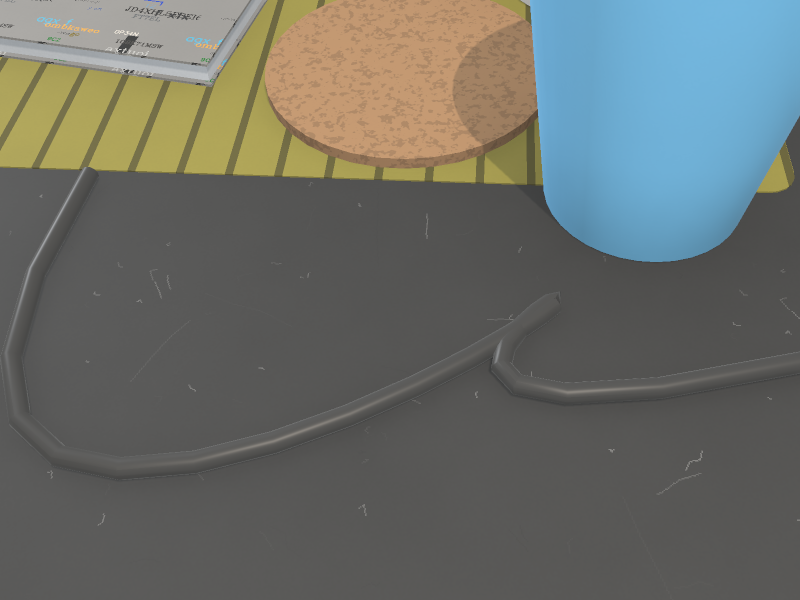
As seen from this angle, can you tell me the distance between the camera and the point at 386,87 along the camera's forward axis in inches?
12.61

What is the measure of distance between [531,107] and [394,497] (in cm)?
14.9

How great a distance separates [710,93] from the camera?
0.700 ft

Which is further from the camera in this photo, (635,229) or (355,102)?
(355,102)

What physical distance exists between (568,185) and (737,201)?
46 millimetres

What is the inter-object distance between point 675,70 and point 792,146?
112 mm

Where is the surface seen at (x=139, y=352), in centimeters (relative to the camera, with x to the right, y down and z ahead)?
(-7.1, 1.4, 25.4)

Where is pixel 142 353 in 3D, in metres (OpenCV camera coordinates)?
(-0.070, 0.014, 0.254)

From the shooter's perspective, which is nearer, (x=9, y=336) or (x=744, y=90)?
(x=744, y=90)

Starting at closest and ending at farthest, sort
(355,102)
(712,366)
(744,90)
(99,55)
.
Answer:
1. (744,90)
2. (712,366)
3. (355,102)
4. (99,55)

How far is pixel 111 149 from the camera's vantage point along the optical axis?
12.18 inches

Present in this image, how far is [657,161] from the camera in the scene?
0.234 metres

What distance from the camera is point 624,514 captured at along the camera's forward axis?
21.8 centimetres

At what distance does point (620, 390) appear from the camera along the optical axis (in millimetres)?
235

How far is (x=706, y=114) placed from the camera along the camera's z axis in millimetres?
219

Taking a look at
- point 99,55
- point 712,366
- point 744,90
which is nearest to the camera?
point 744,90

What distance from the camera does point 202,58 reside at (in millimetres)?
325

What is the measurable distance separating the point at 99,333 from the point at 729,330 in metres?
0.172

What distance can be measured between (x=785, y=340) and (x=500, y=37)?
153 millimetres

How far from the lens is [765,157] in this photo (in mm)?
242

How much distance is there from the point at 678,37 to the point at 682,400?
0.091m

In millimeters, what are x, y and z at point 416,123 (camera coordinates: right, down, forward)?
(5, -58, 307)

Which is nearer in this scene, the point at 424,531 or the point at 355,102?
the point at 424,531
